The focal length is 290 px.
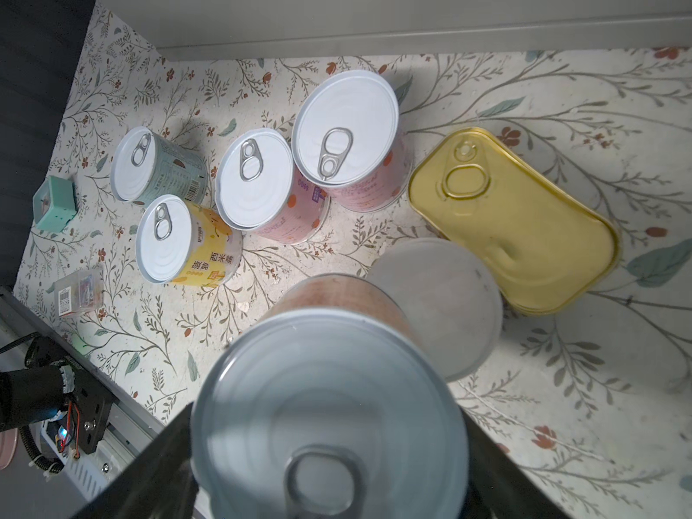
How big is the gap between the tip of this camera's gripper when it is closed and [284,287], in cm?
17.6

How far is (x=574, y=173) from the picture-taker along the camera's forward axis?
0.192 metres

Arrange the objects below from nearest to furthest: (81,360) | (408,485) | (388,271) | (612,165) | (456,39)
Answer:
1. (408,485)
2. (388,271)
3. (612,165)
4. (456,39)
5. (81,360)

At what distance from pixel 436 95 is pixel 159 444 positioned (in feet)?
0.843

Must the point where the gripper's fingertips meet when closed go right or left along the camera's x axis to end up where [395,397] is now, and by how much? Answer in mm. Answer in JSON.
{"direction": "right", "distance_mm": 21}

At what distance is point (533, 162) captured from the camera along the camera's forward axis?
20.1 cm

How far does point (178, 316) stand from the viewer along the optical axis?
310mm

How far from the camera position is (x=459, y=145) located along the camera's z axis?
6.78 inches

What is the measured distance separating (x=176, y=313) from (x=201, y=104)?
0.235 metres

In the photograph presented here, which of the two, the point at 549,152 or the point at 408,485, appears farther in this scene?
the point at 549,152

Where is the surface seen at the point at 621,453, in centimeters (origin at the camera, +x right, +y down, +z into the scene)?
(14.6, 9.7, 17.0)

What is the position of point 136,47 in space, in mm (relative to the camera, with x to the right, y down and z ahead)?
(-319, -301, 410)

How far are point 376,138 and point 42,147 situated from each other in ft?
2.247

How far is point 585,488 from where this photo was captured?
0.570ft

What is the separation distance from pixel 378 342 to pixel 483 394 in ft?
0.519

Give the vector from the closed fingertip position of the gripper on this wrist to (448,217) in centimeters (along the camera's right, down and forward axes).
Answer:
(6.6, -7.1, 7.5)

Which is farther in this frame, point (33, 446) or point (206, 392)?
point (33, 446)

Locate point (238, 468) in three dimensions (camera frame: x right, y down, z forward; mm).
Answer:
(-30, 54, 79)

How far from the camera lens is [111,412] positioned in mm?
335

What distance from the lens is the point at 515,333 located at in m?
0.194

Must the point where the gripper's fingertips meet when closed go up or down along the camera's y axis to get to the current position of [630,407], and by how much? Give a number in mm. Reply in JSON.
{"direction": "down", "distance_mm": 26}

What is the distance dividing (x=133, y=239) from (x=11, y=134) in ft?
1.237

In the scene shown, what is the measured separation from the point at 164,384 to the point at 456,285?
1.053ft

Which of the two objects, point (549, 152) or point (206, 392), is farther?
point (549, 152)

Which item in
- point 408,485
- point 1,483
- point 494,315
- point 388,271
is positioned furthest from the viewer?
point 1,483

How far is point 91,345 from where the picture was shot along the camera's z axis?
1.196 feet

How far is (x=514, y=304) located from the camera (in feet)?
0.504
